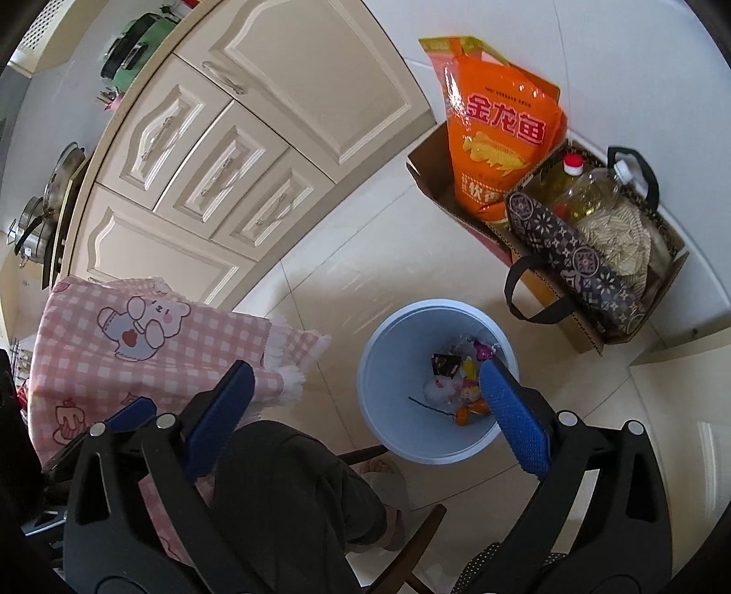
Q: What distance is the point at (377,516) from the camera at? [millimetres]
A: 289 millimetres or so.
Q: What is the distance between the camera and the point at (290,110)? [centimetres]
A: It's 63.1 centimetres away.
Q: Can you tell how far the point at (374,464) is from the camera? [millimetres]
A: It's roughly 596 millimetres from the lens.
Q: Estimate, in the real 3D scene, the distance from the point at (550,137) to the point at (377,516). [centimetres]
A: Best guess: 62.7 centimetres.
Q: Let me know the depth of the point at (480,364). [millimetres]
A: Maybe 536 millimetres.
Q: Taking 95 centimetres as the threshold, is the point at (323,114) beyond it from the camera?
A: No.
